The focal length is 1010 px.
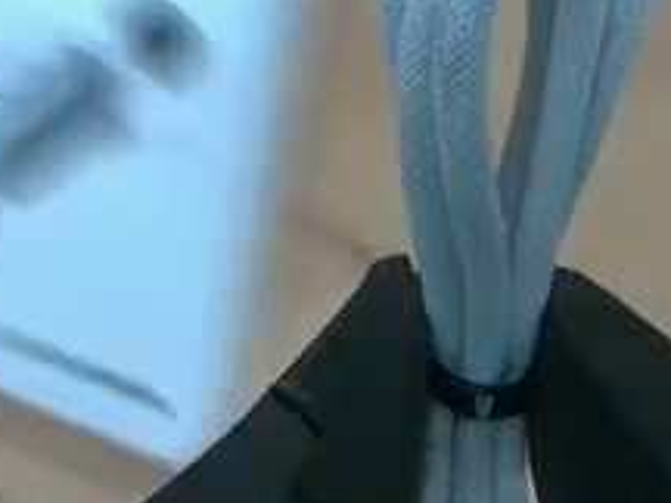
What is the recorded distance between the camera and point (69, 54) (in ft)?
0.653

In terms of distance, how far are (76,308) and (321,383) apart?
14.3cm

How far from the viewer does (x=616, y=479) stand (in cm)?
7.7

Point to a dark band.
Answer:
(476,392)

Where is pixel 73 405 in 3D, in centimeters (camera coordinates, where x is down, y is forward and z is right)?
(3.1, 21.8, -5.4)

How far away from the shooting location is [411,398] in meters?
0.076

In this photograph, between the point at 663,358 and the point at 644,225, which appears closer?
the point at 663,358

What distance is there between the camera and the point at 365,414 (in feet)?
0.241

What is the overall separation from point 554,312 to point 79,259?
0.136 m

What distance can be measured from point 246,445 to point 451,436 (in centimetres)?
2.5

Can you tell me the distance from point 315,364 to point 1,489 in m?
0.195

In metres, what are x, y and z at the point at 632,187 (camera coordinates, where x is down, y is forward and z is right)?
(-0.011, 0.174, 0.052)

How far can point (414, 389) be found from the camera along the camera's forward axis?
0.078 metres

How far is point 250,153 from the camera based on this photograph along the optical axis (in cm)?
18.7

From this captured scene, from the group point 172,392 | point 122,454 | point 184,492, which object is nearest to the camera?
point 184,492

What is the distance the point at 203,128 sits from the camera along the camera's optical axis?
190mm

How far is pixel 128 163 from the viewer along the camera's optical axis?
0.652 ft

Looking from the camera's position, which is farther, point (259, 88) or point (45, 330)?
point (45, 330)
